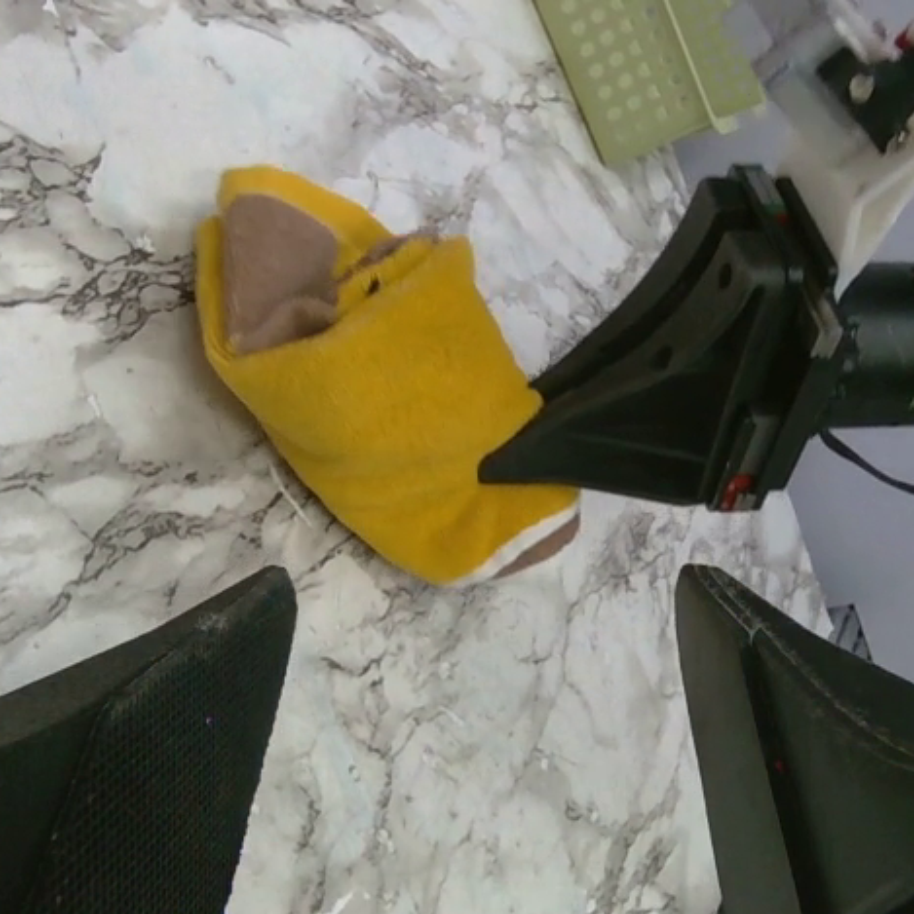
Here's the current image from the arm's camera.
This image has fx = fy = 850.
[request] How much lateral travel brings the tool tip in line with the towel at (x=353, y=340)?
[reply] Roughly 4.0 cm to the left for the towel at (x=353, y=340).
[request] Suppose you drive the end effector forward by 20 cm. Would you still come up short of the towel at (x=353, y=340)?
[reply] no
